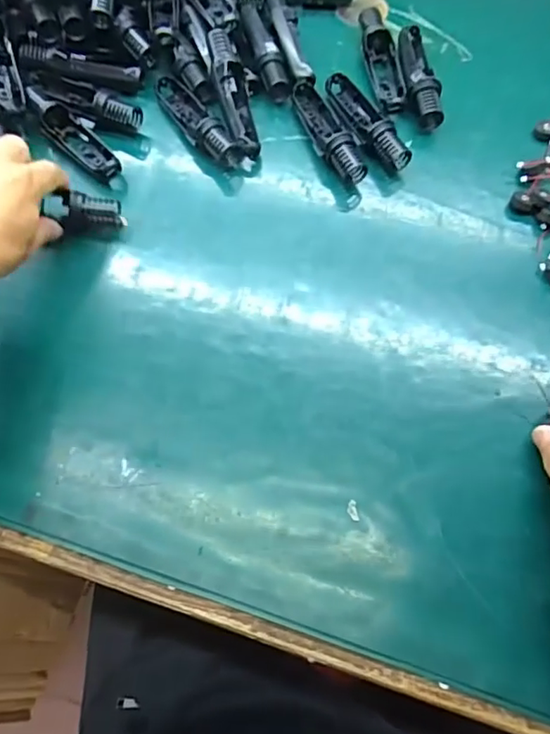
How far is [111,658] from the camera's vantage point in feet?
1.823

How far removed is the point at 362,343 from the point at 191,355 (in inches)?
5.48

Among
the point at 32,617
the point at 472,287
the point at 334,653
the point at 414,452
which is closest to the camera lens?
the point at 334,653

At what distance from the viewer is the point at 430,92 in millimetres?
512

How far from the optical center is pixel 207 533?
15.23 inches

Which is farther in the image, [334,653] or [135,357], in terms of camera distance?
[135,357]

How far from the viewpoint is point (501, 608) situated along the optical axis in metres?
0.368

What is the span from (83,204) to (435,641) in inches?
16.92

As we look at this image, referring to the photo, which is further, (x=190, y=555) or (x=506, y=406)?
(x=506, y=406)

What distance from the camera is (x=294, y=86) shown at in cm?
52.8

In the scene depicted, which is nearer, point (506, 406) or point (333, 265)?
point (506, 406)

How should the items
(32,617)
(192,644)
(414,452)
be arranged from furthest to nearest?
(32,617), (192,644), (414,452)

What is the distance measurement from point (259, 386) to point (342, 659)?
0.650ft

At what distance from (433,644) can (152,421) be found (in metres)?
0.251

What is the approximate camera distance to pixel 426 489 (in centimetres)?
39.8

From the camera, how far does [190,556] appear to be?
382 millimetres

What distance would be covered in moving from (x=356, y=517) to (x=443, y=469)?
0.074 meters

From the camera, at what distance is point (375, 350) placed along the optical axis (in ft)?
1.447

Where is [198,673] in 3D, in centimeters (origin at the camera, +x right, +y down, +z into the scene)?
(-7.3, 29.3, 52.5)

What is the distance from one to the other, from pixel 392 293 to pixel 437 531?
0.192 meters

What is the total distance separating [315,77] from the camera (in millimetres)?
547

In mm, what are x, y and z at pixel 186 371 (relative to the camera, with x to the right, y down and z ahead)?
(-71, 4, 436)

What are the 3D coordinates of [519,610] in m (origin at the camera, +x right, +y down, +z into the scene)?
(0.162, 0.162, 0.366)
